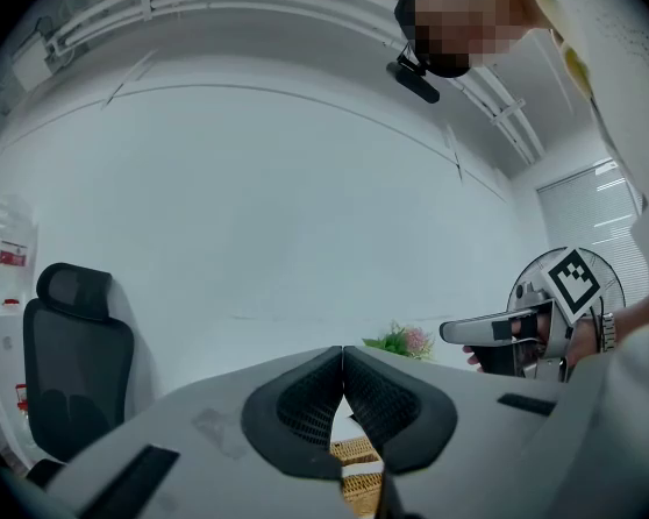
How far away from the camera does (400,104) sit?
3.388ft

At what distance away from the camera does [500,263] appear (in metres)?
1.02

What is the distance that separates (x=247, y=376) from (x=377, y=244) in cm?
69.8

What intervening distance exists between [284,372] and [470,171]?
70.00 inches

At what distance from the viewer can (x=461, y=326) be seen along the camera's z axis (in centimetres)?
15.7

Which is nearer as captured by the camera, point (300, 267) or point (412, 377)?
point (412, 377)

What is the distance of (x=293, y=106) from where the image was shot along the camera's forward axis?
0.72 metres

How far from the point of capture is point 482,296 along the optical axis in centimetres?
87.4

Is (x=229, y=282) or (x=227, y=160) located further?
(x=227, y=160)

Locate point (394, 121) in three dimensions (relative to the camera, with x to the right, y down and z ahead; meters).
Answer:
(0.438, -0.893, 0.908)

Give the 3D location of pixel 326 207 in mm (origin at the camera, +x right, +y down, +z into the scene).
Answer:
(6, -203, 671)

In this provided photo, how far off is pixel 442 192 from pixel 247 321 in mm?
1209

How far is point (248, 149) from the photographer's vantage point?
0.62 m

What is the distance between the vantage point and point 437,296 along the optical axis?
75.7 centimetres

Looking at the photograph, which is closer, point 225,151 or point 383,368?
point 383,368

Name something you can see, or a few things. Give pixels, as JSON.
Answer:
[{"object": "box", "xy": [361, 490]}]

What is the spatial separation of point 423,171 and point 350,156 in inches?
19.26

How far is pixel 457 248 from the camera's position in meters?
0.86
